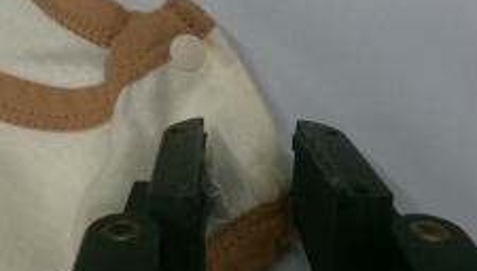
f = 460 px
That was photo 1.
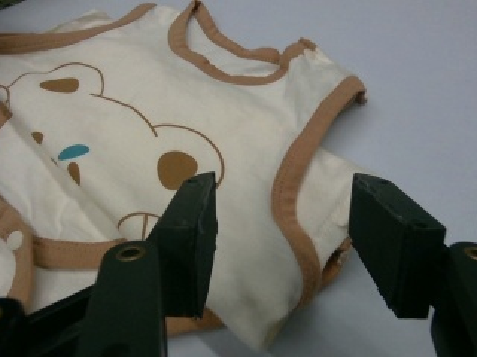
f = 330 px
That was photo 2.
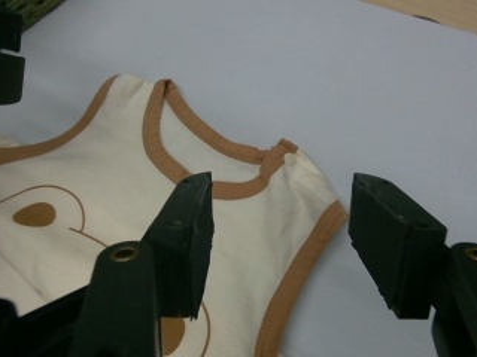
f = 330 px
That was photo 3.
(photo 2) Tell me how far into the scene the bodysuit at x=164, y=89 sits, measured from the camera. 19.6 cm
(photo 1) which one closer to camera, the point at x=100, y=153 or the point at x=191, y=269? the point at x=191, y=269
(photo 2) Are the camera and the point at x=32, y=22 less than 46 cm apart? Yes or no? yes
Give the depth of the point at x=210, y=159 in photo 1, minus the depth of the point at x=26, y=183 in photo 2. -8.9 cm
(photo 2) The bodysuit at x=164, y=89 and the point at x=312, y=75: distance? 8.9 cm
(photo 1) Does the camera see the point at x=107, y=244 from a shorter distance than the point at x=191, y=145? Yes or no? yes
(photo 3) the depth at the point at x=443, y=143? 21.0 cm
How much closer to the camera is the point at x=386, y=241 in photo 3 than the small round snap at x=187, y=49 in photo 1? 2.4 cm
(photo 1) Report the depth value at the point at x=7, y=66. 11.8 cm
